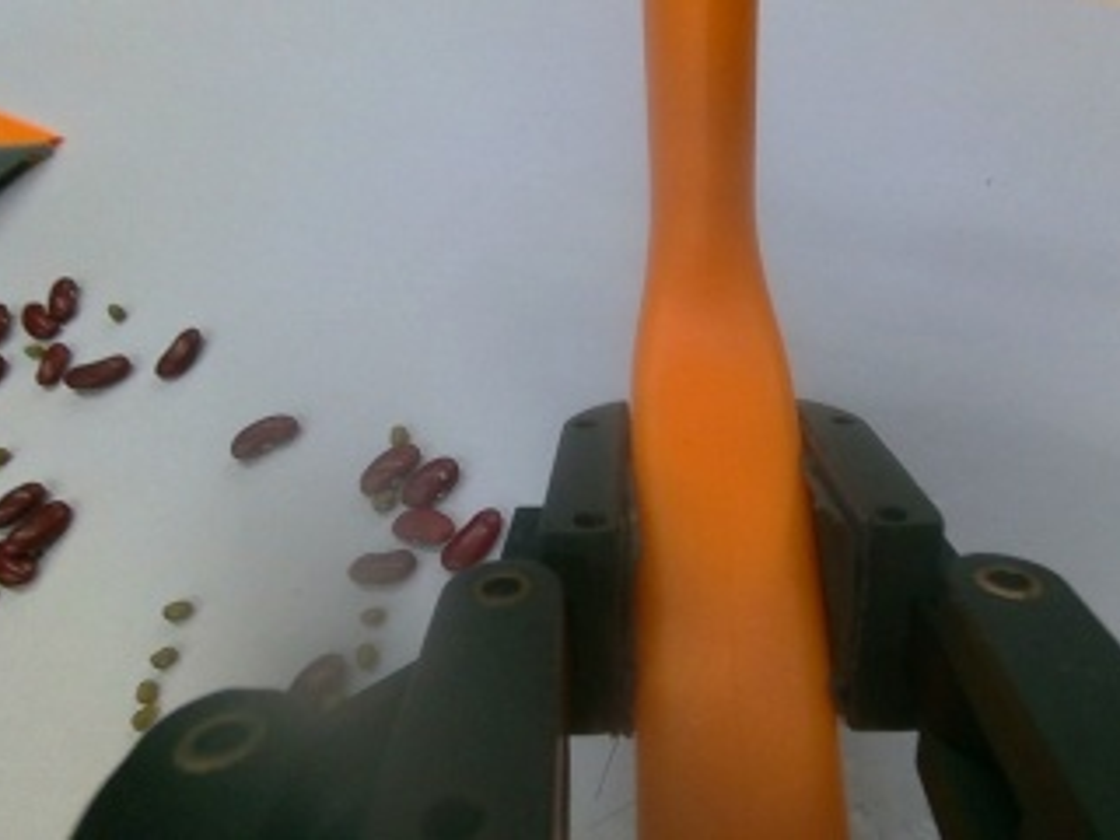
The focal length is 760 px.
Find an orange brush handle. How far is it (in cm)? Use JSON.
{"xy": [736, 719], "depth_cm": 7.0}
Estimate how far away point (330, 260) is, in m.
0.224
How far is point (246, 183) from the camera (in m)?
0.247
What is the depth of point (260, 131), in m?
0.260
